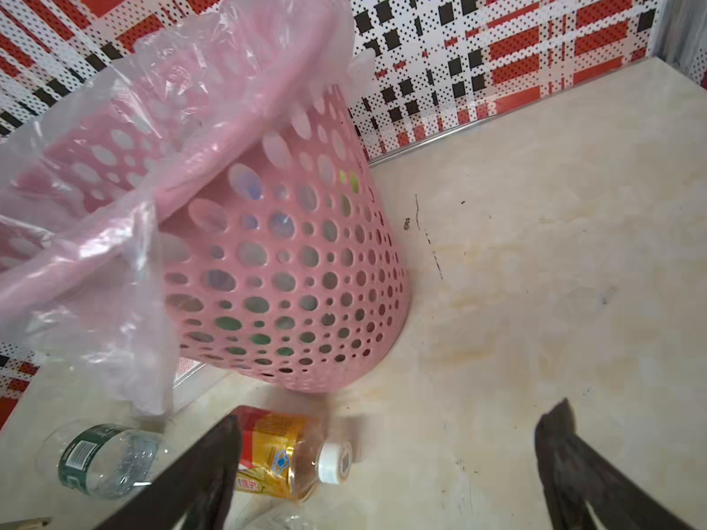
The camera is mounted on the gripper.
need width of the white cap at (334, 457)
1.2 inches
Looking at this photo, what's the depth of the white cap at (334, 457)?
9.8 inches
